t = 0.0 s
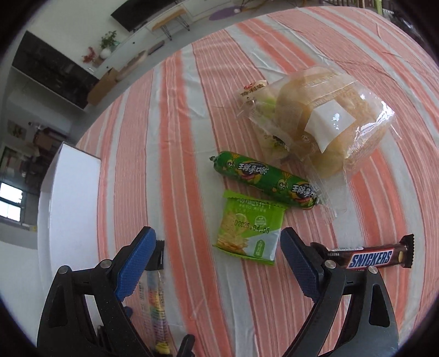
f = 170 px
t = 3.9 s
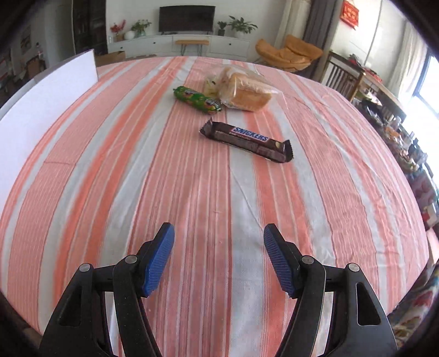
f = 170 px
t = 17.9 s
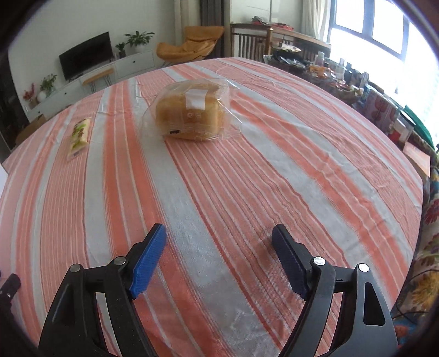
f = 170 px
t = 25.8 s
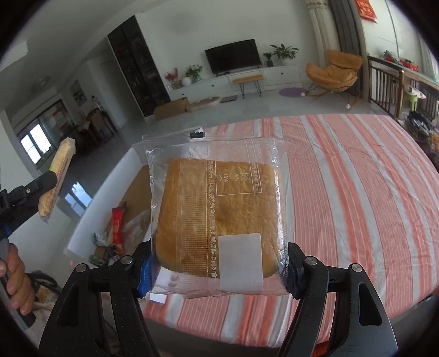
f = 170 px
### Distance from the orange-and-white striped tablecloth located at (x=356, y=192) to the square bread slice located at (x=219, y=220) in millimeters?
about 386mm

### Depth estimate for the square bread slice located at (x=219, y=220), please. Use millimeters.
about 80mm

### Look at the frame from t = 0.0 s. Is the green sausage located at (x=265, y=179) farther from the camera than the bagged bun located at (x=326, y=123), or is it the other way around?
the green sausage

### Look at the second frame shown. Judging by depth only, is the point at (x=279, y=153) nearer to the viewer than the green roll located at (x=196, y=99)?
yes

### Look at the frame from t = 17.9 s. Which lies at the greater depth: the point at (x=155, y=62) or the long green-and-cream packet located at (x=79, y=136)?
the point at (x=155, y=62)

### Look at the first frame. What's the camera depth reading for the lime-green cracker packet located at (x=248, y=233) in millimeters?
about 129mm

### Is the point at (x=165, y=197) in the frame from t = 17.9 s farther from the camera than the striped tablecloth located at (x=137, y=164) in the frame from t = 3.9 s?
no

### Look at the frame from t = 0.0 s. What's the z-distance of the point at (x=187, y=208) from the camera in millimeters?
about 171mm

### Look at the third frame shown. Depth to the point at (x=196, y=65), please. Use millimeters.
about 435mm

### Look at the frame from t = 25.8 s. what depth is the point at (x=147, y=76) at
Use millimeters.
about 2647mm

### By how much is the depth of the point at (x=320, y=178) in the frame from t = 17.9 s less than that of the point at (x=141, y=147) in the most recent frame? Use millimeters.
469mm

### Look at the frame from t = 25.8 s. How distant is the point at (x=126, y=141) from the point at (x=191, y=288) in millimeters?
about 3410mm

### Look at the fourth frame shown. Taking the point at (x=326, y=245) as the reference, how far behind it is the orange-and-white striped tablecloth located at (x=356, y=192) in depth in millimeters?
about 45mm

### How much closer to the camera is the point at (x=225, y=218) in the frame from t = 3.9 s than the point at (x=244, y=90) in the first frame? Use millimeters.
21mm

